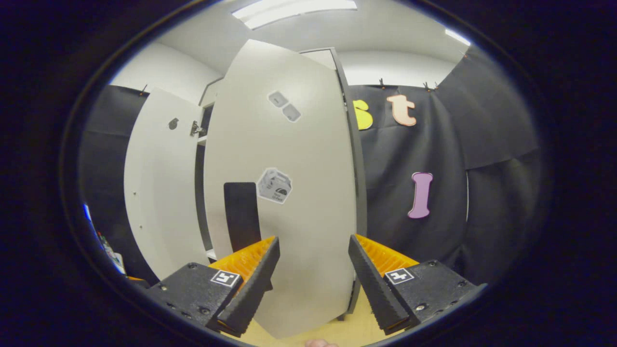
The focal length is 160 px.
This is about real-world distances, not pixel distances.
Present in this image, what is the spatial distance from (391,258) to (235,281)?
107mm

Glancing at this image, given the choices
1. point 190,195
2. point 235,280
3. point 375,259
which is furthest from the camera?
point 190,195

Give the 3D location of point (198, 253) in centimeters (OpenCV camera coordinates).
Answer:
(-32.3, 25.3, 30.9)

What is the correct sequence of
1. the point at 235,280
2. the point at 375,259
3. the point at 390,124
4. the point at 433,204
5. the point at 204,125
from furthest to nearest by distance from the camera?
the point at 390,124, the point at 433,204, the point at 204,125, the point at 375,259, the point at 235,280

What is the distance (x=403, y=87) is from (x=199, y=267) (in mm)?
1188

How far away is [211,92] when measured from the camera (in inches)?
15.28

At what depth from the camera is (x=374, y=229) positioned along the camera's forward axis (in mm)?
704

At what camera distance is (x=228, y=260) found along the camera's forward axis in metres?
0.090

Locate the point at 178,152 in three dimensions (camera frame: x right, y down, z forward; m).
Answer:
(-0.352, -0.076, 0.297)

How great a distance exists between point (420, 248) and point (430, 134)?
726 mm

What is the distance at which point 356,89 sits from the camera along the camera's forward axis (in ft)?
2.653

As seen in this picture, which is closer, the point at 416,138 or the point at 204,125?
the point at 204,125

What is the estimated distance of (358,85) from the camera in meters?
0.809

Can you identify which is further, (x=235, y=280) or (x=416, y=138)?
(x=416, y=138)

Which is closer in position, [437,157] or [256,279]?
[256,279]

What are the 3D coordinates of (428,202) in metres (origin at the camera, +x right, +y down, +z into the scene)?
(0.616, 0.145, 0.615)

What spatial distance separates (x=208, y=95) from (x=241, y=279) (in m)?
0.604

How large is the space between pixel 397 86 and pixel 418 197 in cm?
79.3

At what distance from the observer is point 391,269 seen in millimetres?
76

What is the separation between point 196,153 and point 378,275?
51.4 centimetres

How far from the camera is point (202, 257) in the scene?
31.7cm

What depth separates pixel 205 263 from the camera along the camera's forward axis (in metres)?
0.317

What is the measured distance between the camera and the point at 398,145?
69.1cm
